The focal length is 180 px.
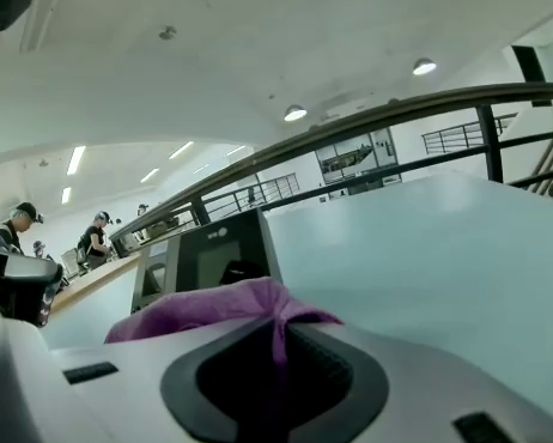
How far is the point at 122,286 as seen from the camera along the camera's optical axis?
0.453m

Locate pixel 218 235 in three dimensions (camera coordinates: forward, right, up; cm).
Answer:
(16.7, -5.5, -1.3)

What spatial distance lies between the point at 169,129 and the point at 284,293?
328.6cm

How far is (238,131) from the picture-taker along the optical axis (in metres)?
4.008

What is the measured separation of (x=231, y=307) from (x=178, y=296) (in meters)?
0.037

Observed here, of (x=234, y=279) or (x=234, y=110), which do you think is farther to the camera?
(x=234, y=110)

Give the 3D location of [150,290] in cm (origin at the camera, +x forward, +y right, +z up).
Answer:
(15.2, -12.6, -6.9)

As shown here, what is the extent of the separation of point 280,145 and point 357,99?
5.772 m

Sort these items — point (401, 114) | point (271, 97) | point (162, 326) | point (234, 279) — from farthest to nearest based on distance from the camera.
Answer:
point (271, 97), point (401, 114), point (234, 279), point (162, 326)

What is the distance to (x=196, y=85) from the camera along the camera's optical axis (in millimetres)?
2649

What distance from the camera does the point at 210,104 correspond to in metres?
3.054

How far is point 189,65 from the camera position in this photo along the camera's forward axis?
7.711ft

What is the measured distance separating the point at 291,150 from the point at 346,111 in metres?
5.763

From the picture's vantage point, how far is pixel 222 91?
10.421 feet

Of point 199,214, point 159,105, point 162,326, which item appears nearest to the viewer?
point 162,326

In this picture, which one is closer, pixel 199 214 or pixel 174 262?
pixel 174 262

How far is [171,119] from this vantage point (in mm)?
2448

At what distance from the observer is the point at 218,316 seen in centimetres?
10.4

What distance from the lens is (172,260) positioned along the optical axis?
0.166m

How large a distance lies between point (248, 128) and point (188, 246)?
15.859ft

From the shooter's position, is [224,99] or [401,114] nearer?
[401,114]

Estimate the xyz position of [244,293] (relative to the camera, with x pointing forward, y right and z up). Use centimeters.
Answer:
(10.9, -2.0, -4.6)

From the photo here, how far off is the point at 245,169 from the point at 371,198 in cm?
52.9
